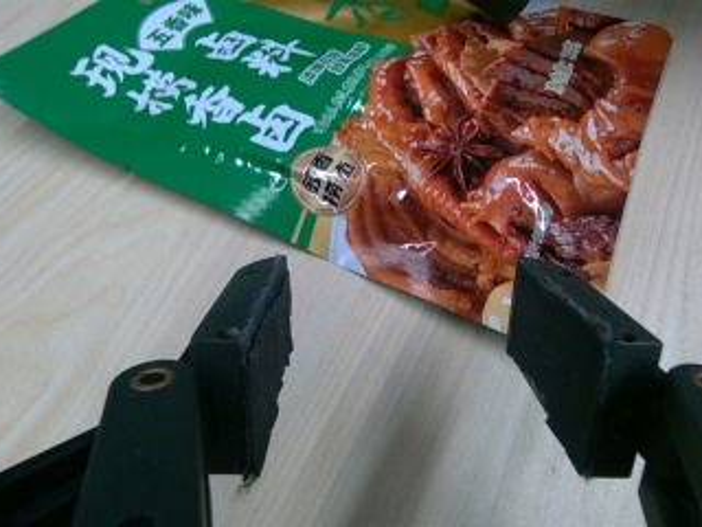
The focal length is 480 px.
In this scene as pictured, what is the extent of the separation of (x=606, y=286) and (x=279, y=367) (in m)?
0.111

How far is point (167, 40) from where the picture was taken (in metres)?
0.198

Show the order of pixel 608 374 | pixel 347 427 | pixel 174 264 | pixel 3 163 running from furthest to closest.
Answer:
pixel 3 163 → pixel 174 264 → pixel 347 427 → pixel 608 374

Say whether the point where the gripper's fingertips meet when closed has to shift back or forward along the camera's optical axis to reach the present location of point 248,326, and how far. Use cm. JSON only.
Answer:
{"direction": "back", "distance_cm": 4.0}

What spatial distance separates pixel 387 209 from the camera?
156 millimetres

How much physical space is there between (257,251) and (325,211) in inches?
1.02

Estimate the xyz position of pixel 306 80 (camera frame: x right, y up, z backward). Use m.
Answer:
(-0.017, 0.070, -0.182)

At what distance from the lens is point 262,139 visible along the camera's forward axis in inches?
6.59

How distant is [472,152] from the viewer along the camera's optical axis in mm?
163

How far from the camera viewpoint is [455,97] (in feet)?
0.570

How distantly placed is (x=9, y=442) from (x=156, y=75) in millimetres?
136

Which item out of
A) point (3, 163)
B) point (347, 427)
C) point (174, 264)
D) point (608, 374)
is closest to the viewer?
point (608, 374)

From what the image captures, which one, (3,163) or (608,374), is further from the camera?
(3,163)

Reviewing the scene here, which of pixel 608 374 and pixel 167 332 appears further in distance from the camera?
pixel 167 332

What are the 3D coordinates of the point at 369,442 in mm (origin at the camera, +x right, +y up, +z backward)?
(5, -48, -128)

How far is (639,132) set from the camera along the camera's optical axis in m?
0.176

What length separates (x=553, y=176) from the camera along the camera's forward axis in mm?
160

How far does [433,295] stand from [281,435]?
6.0cm

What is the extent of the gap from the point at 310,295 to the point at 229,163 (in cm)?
5.6

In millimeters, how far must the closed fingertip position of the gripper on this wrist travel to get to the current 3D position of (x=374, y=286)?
37

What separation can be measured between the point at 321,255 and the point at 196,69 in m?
0.096

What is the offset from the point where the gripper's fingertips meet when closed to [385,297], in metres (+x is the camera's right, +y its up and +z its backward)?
(-0.001, -0.003, -0.035)

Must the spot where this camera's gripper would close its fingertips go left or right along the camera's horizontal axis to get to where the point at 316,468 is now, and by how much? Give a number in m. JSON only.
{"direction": "left", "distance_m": 0.021}

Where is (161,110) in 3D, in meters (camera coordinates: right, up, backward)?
(-0.070, 0.057, -0.177)

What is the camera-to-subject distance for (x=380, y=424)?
0.427ft

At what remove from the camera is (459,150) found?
6.45 inches
